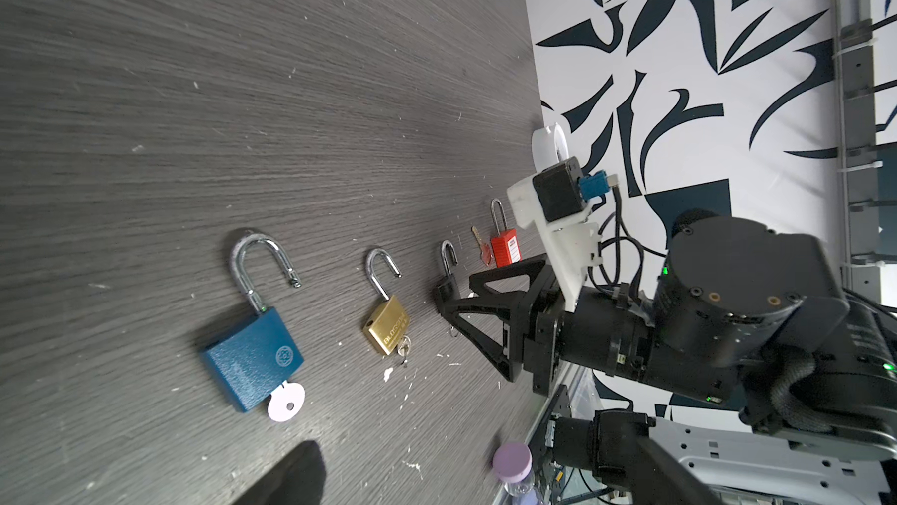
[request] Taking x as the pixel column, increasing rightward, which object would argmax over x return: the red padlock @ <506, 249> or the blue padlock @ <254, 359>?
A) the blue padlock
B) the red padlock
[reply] B
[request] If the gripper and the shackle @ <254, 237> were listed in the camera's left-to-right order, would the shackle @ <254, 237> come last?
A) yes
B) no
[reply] B
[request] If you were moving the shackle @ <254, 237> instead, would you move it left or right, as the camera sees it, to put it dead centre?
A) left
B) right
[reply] B
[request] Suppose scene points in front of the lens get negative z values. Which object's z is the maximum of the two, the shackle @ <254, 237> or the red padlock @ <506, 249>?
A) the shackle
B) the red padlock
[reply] A
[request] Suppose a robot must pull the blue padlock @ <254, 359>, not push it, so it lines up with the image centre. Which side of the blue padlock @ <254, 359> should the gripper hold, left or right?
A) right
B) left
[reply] A
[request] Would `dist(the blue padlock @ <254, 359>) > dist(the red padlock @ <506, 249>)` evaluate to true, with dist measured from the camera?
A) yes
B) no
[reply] B
